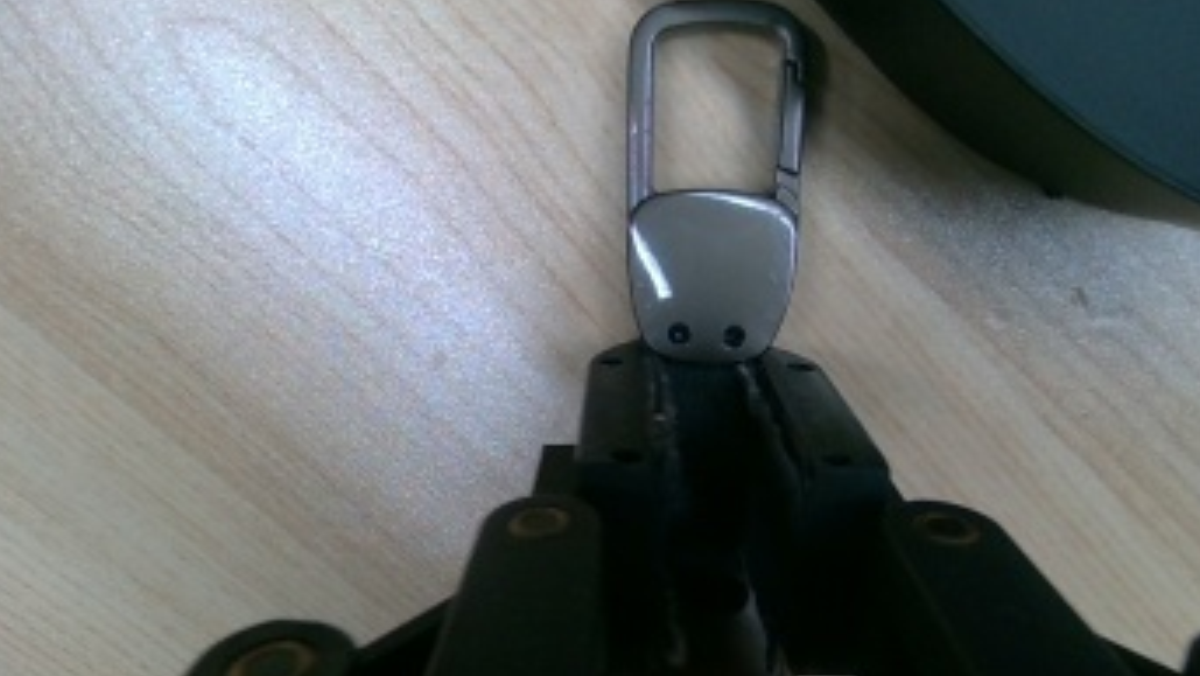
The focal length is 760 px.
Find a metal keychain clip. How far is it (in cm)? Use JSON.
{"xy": [711, 236], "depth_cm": 8.1}
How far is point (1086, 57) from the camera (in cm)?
9.1
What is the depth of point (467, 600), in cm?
6.1
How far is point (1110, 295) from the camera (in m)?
0.102
